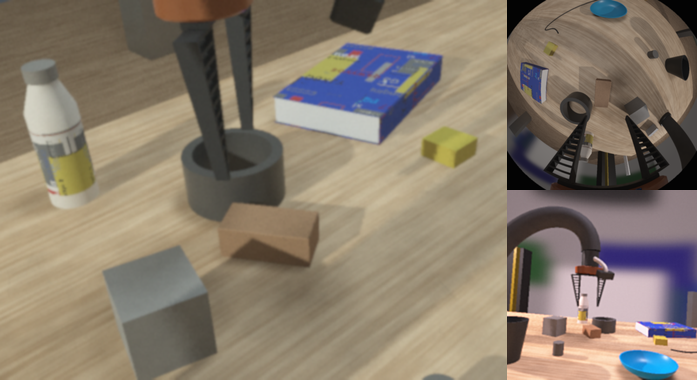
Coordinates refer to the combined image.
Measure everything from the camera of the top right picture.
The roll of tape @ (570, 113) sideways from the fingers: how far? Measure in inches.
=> Roughly 4.7 inches to the left.
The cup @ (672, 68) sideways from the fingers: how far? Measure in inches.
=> Roughly 8.9 inches to the right.
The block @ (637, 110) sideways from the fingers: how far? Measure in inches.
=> Roughly 3.4 inches to the right.
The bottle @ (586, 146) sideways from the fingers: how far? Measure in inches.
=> Roughly 2.6 inches to the left.
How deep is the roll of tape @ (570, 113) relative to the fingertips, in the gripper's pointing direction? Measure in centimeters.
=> 7.9 centimeters forward.
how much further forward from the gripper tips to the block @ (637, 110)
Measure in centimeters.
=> The block @ (637, 110) is 4.0 centimeters ahead.
